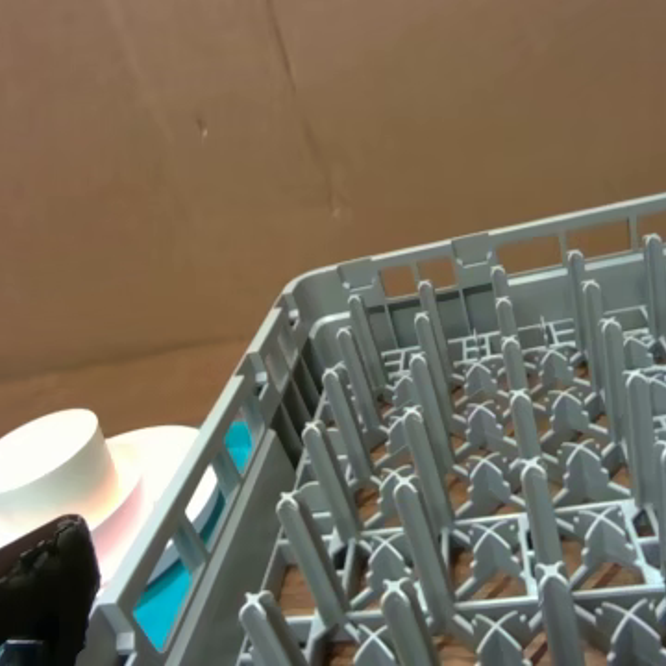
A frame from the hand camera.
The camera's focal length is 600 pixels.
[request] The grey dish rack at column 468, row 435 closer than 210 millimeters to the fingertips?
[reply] No
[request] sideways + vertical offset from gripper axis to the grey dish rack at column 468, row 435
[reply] 56 millimeters right and 151 millimeters down
